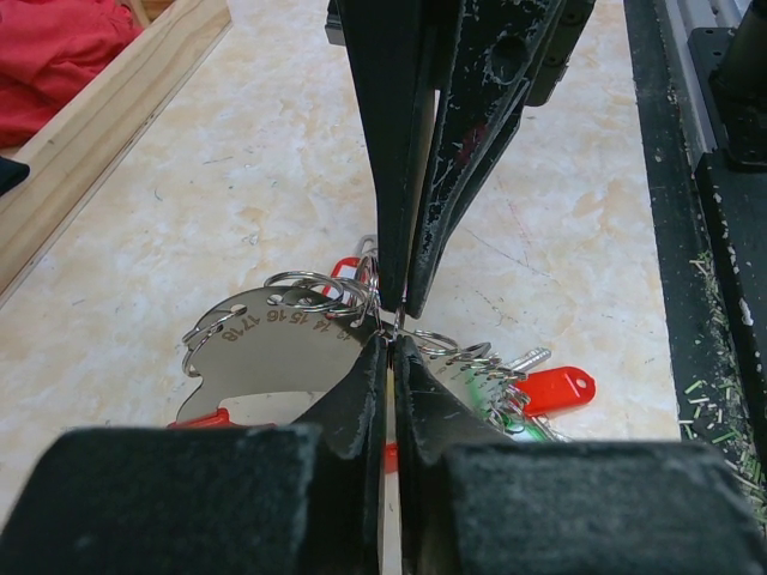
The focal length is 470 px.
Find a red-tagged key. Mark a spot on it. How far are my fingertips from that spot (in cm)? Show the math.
Where the fingertips would meet: pixel (392, 348), depth ≈ 14.9 cm
Red-tagged key: pixel (563, 388), depth ≈ 23.3 cm
Forward = object depth − fingertip depth = 23.3 − 14.9 = 8.4 cm
Right of the fingertips ≈ 8.6 cm
Down from the fingertips ≈ 3.1 cm
Distance = √(forward² + right² + down²) = √(8.4² + 8.6² + 3.1²) = 12.4 cm
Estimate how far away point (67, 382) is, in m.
0.268
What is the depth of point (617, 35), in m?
0.457
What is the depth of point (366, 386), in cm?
10.1
